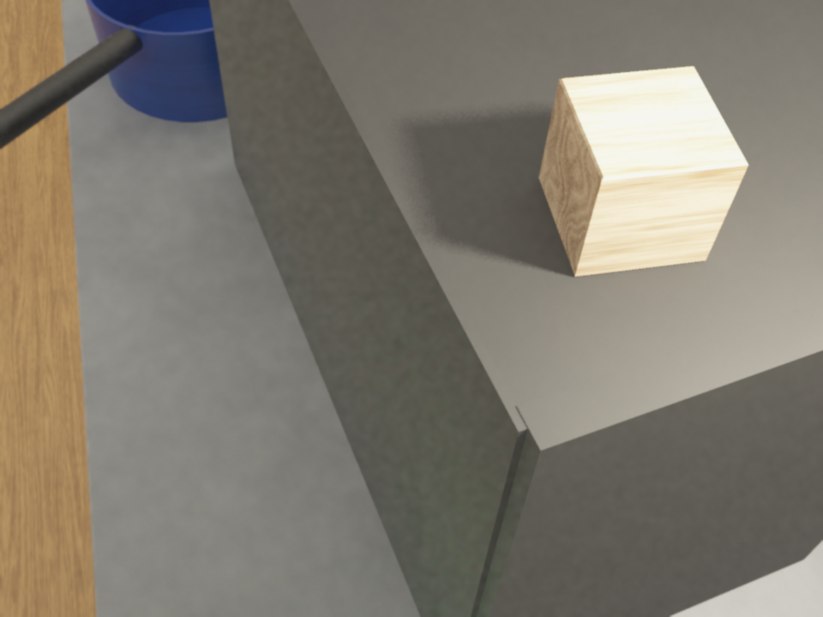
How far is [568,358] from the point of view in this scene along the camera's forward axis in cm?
32.7

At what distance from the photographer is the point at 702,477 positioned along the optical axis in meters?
0.392

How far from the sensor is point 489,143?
0.390 m

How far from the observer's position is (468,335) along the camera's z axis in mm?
331

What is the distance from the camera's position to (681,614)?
1.924 ft

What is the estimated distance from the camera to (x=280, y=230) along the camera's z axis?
2.187ft

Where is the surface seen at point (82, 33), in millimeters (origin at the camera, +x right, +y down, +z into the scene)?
(-314, -262, 903)

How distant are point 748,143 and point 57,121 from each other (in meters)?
1.941

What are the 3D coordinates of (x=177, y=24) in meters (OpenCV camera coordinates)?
(-0.226, -0.274, 0.911)

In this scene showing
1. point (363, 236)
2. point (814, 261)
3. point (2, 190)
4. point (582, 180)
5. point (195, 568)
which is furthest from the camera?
point (2, 190)

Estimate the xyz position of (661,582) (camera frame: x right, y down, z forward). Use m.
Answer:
(0.134, 0.147, 0.507)

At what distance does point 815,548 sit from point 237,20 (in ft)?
1.644

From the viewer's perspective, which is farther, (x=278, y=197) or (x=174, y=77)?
(x=174, y=77)

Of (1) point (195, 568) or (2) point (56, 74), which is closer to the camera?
(1) point (195, 568)

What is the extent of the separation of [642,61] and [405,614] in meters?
0.353

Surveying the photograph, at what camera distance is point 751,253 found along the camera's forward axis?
1.177ft

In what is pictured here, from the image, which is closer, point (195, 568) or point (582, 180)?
point (582, 180)

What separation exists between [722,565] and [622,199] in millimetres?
299

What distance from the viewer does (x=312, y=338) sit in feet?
2.200

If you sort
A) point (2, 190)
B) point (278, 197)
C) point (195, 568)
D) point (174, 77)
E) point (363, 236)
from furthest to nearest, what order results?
point (2, 190)
point (174, 77)
point (278, 197)
point (195, 568)
point (363, 236)

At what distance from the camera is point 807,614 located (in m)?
0.589

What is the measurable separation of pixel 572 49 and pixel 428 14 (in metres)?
0.069

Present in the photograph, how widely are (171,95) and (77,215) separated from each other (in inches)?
5.23
